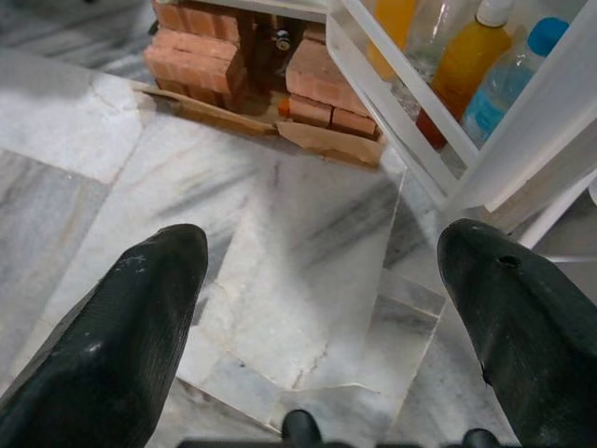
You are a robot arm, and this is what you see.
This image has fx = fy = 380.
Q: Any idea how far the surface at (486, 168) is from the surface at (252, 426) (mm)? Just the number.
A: 551
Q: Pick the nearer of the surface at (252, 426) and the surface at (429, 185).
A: surface at (429, 185)
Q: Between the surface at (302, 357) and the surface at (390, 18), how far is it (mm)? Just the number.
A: 554
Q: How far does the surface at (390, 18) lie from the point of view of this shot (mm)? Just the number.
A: 473
